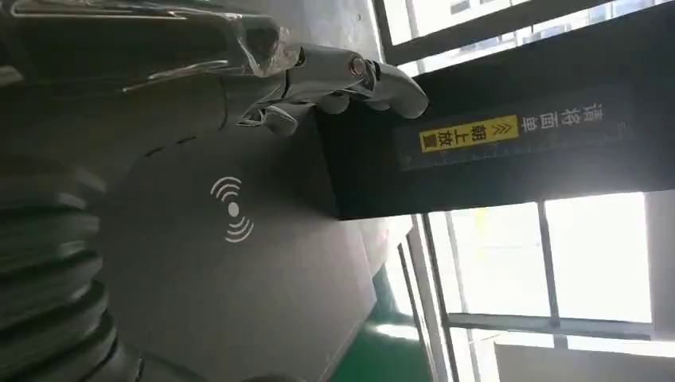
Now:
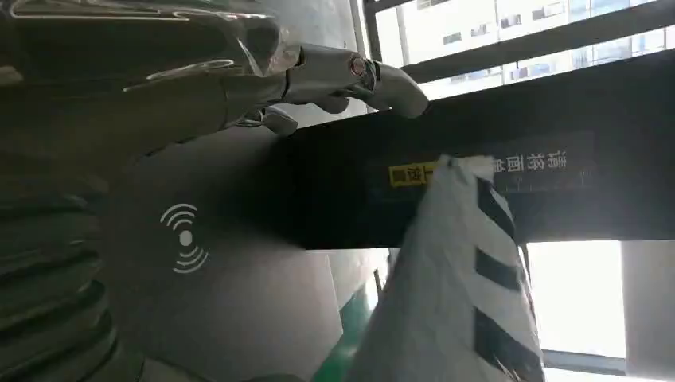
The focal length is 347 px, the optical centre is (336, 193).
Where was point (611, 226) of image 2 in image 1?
[649, 176]
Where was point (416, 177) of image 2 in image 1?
[447, 141]
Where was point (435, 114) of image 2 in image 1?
[460, 77]
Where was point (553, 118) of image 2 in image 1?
[587, 71]
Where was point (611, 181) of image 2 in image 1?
[649, 131]
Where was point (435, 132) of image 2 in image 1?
[465, 95]
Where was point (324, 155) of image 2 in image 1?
[353, 126]
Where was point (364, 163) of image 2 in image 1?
[393, 131]
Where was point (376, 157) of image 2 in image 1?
[406, 124]
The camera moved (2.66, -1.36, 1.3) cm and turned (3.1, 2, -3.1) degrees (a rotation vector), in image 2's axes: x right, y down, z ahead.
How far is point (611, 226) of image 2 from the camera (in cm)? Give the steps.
Match in image 1: (649, 176)
Lens distortion: small
Without the rotation = (649, 176) rotated by (-3.1, -2, 3.1) degrees = (628, 211)
Disparity in x = 628 - 611 = 17 px
Pixels from centre = 628 - 336 = 292 px
Depth = (focal length * move right - pixels from centre * move ahead) / disparity = (347 * 2.66 - 292 * 1.3) / 17 = (923.02 - 379.6) / 17 = 543.42 / 17 = 32.0 cm
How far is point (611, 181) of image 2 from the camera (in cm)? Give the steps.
Match in image 1: (649, 131)
Lens distortion: small
Without the rotation = (649, 131) rotated by (-3.1, -2, 3.1) degrees = (628, 168)
Disparity in x = 628 - 611 = 17 px
Pixels from centre = 628 - 336 = 292 px
Depth = (focal length * move right - pixels from centre * move ahead) / disparity = (347 * 2.66 - 292 * 1.3) / 17 = (923.02 - 379.6) / 17 = 543.42 / 17 = 32.0 cm
